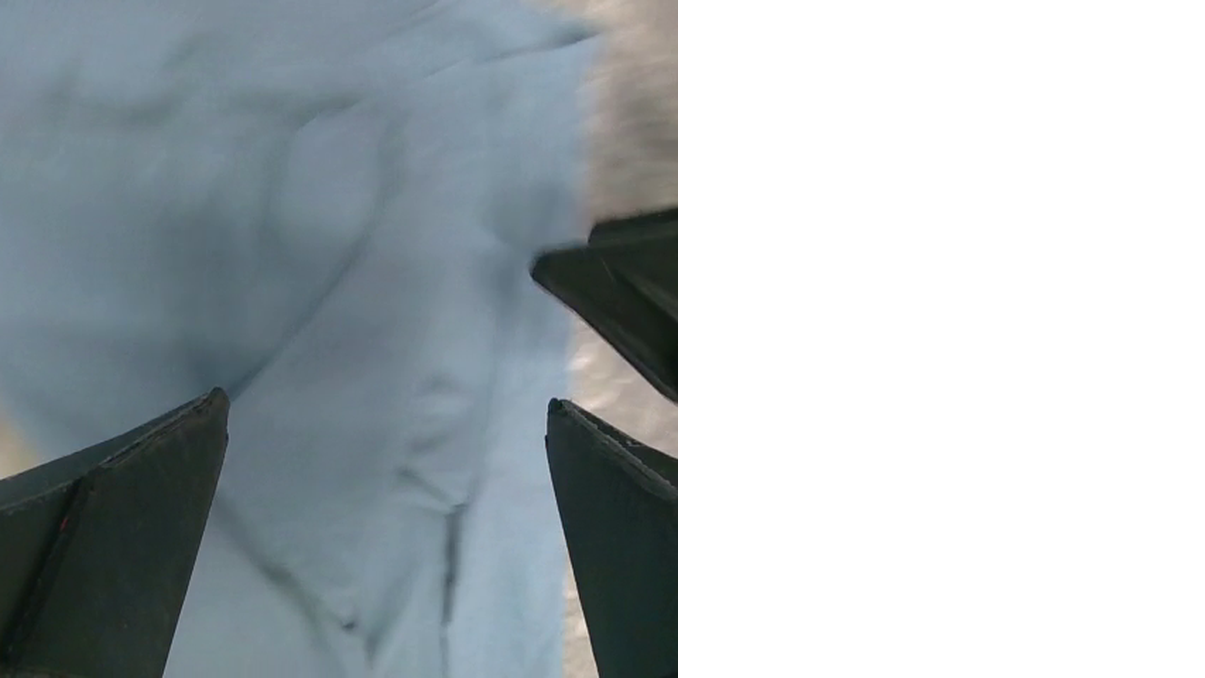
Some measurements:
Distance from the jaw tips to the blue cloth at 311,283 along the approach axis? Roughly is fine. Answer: Along the gripper's pointing direction, the blue cloth at 311,283 lies ahead of the fingertips by 10 cm.
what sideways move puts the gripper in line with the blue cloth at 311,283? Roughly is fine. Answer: I need to move sideways to line up with the blue cloth at 311,283, and the move is 4 cm to the left.
